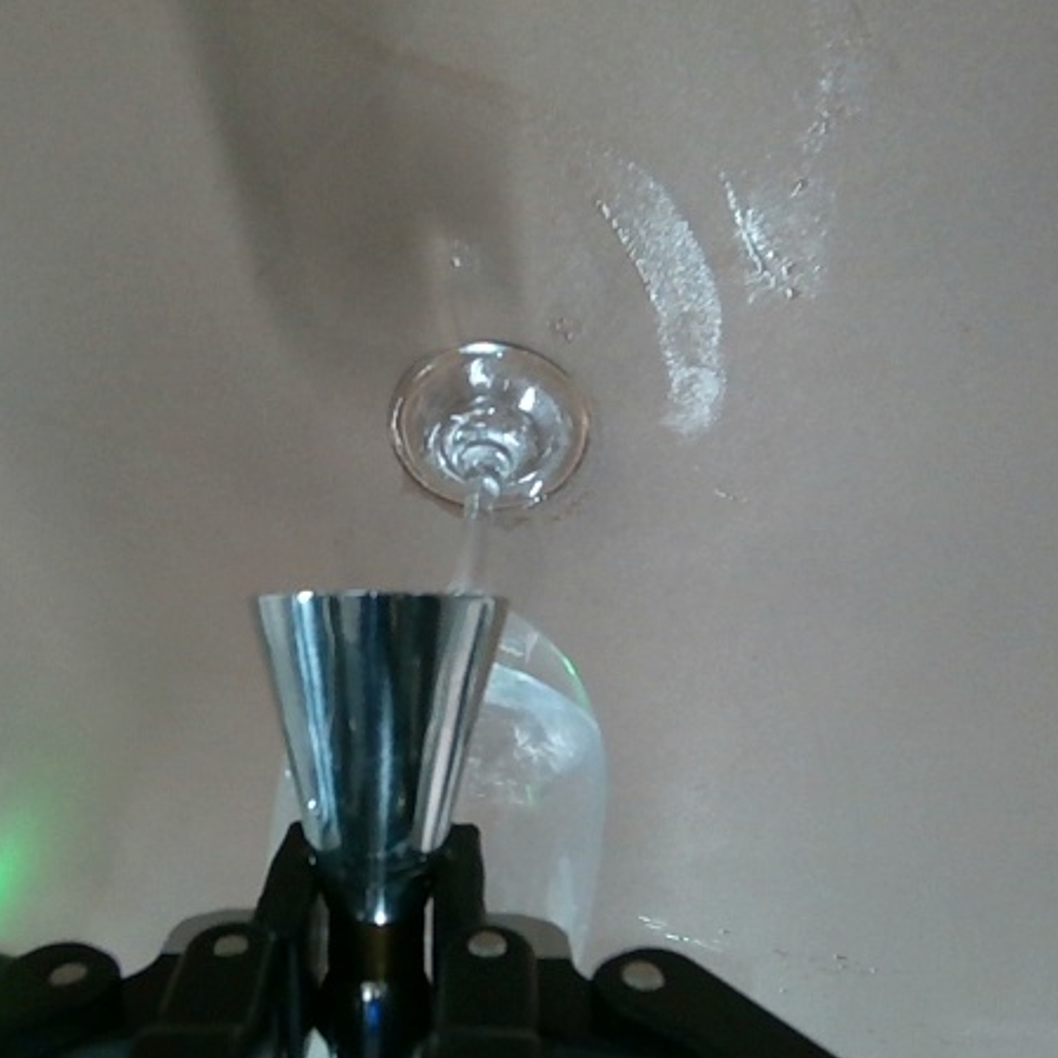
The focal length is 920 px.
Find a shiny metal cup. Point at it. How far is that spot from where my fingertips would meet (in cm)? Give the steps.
Where the fingertips would meet: pixel (381, 913), depth ≈ 16.4 cm
Shiny metal cup: pixel (380, 675), depth ≈ 12.6 cm
Ahead = object depth − fingertip depth = 12.6 − 16.4 = -3.8 cm
Right of the fingertips ≈ 0.2 cm
Down from the fingertips ≈ -4.8 cm
Distance = √(ahead² + right² + down²) = √((-3.8)² + 0.2² + (-4.8)²) = 6.1 cm
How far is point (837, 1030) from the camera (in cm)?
63.9
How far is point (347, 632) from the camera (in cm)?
12.5
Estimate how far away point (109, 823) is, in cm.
55.3
